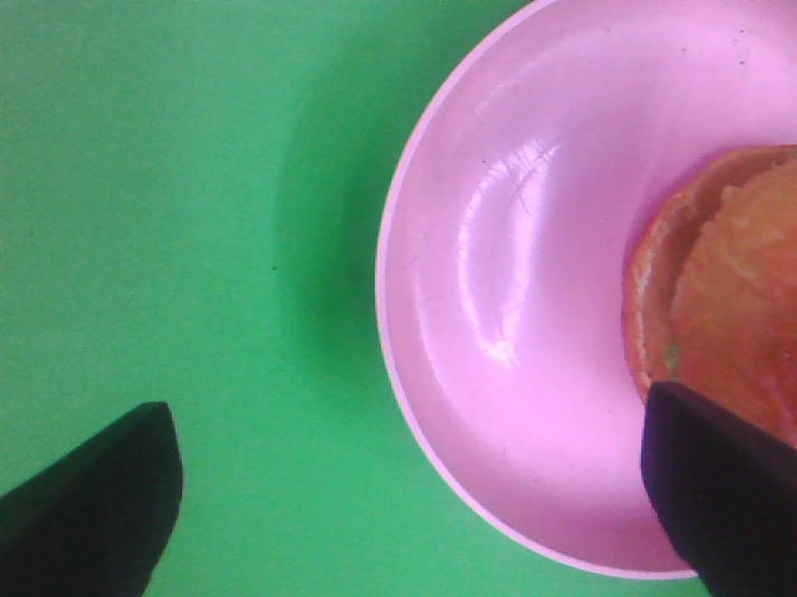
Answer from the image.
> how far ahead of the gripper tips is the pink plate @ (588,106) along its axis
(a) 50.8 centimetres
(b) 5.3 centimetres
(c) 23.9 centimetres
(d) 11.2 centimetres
(d) 11.2 centimetres
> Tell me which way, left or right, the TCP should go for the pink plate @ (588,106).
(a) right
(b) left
(a) right
